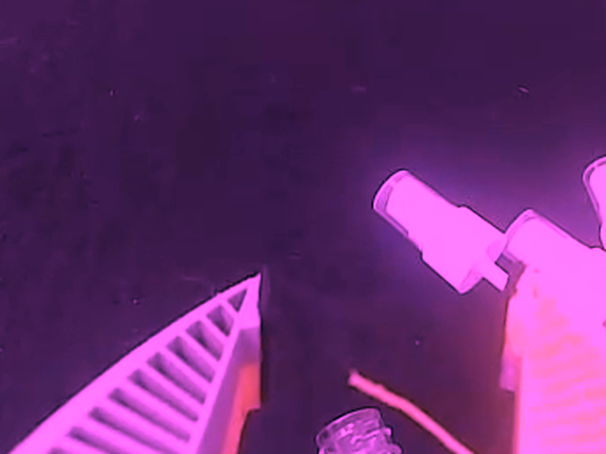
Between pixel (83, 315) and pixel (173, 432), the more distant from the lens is pixel (83, 315).
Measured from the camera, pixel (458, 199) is 283 mm away.
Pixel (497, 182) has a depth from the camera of 289 mm.
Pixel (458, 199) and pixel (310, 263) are 60 mm apart.
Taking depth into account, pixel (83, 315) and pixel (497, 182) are 149 mm apart.
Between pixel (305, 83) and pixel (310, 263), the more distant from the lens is pixel (305, 83).
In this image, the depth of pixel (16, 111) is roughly 295 mm.
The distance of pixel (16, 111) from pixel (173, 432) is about 228 mm.
